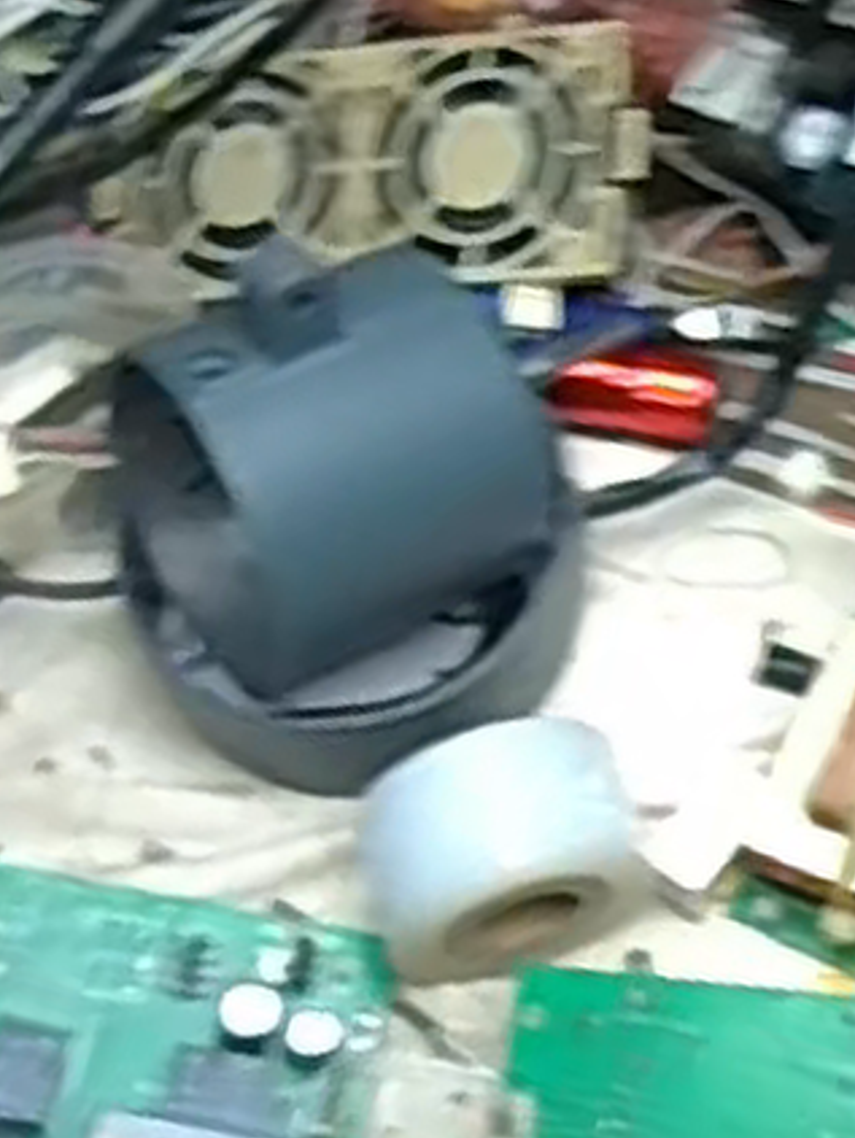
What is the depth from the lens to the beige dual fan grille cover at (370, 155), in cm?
55.1
